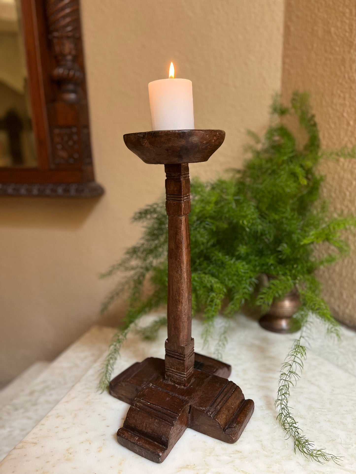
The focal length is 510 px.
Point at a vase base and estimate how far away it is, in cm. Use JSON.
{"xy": [279, 324], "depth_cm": 108.0}
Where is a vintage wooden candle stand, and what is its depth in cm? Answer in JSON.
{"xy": [180, 369], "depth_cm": 84.2}
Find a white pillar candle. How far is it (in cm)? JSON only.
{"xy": [171, 103], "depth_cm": 74.3}
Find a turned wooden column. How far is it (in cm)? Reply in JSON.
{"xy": [179, 277], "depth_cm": 81.3}
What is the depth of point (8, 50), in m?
1.399
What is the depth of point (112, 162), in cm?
141.5
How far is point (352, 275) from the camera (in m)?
1.094
